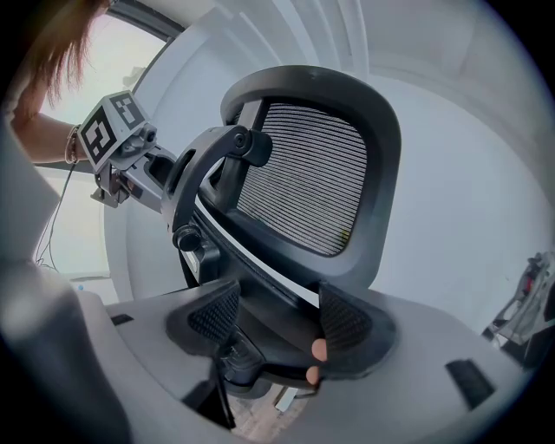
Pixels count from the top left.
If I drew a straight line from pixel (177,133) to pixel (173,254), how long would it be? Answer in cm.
66.6
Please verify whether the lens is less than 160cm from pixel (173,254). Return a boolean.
true
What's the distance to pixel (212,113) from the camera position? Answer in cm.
48.6
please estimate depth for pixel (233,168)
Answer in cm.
11.6
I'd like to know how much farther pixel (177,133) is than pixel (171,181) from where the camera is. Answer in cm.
31.4
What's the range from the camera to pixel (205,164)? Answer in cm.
9.6
